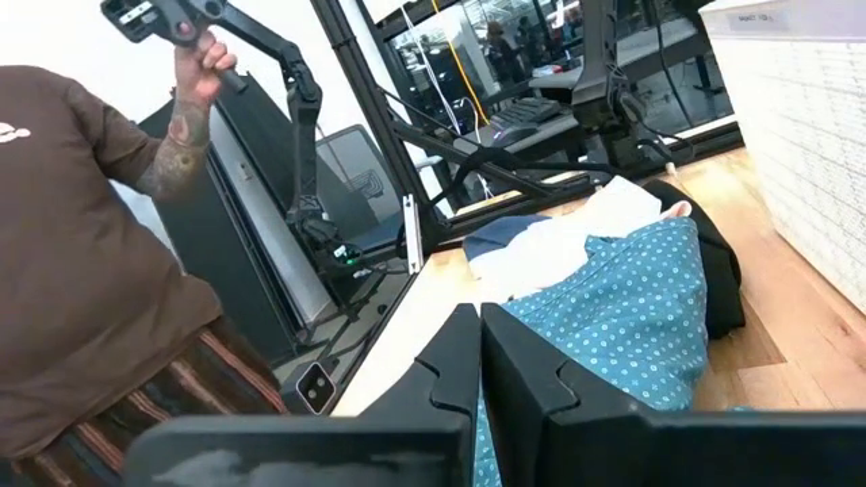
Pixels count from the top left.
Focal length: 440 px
Are your fingers closer to the small teal-blue cloth seen at (620, 313) or the black cloth seen at (725, 318)?
the small teal-blue cloth
